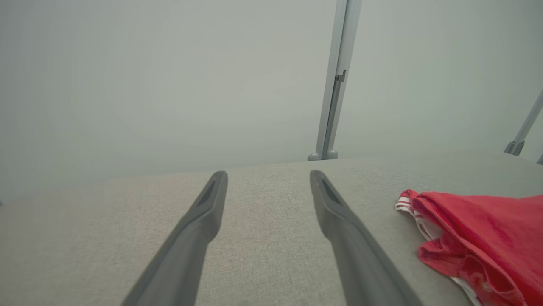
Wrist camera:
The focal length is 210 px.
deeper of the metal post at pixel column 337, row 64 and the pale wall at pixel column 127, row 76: The metal post.
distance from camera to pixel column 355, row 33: 0.582 metres.
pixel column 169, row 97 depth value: 0.534 metres.
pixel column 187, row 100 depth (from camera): 0.547 metres.
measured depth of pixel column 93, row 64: 0.460 metres.
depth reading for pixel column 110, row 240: 0.217 metres.
